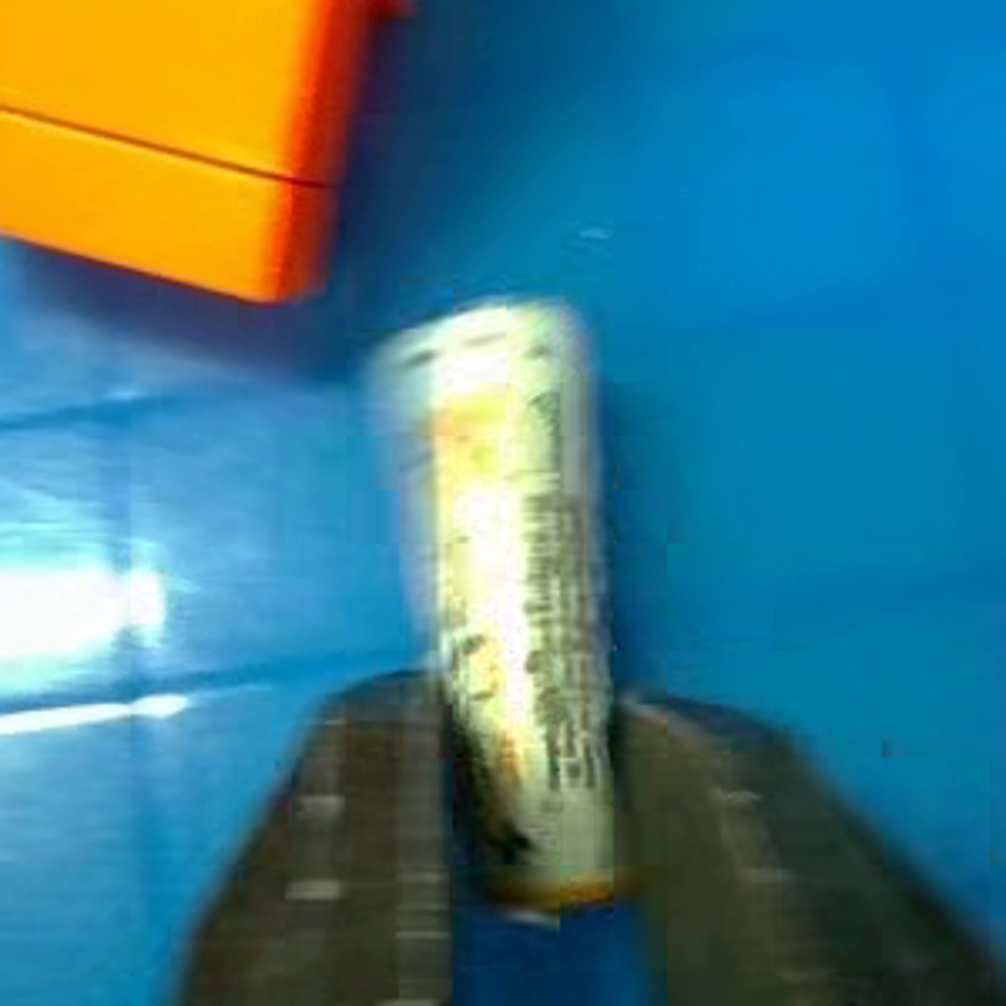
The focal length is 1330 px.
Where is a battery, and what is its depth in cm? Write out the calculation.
Pixel: (487, 394)
Edge pixels: (470, 311), (585, 900)
Apparent size = √((585 − 470)² + (900 − 311)²) = 600 px
Actual size ≈ 4.9 cm
Distance from the camera = focal length × actual size ÷ apparent size = 1330 × 4.9 ÷ 600 = 10.9 cm
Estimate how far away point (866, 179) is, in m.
0.121
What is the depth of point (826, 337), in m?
0.118
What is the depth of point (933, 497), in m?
0.114
